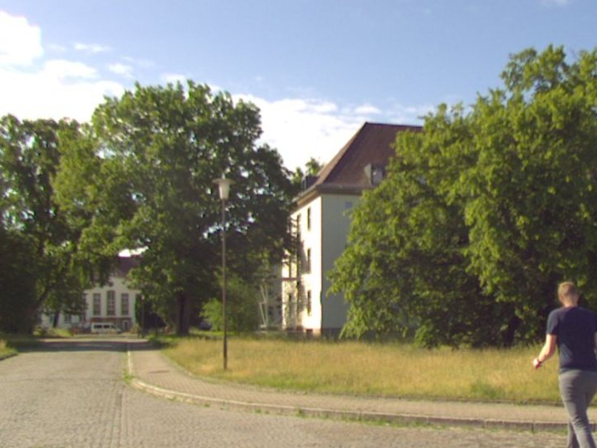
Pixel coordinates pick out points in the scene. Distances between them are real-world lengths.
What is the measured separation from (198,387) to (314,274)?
49.7 meters

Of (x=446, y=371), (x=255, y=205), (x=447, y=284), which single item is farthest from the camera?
(x=255, y=205)

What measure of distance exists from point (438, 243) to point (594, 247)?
7.67 metres

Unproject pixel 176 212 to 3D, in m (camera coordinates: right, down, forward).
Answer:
(-7.62, -0.62, 53.87)

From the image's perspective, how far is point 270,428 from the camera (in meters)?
11.9

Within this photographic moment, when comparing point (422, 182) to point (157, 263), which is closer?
point (422, 182)

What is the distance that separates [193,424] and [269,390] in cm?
535

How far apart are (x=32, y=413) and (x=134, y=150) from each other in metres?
45.6

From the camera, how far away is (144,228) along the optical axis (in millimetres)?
51972

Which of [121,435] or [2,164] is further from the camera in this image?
[2,164]

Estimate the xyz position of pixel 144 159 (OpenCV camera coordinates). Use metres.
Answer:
(-9.69, -3.92, 54.67)

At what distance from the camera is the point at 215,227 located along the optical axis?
6344 centimetres

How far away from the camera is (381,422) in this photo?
494 inches

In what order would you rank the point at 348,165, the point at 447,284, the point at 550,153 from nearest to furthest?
the point at 550,153
the point at 447,284
the point at 348,165

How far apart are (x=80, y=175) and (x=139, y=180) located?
3915mm

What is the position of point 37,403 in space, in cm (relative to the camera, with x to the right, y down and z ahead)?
(-504, 340, 1636)

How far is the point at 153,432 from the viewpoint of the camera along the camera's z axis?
11.4 meters

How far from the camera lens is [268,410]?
15.1 m

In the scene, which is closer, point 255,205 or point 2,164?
point 255,205

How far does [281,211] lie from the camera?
186 ft

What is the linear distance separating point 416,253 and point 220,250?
28.7 metres

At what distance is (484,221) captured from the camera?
2866 cm

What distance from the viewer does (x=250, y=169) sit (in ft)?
187
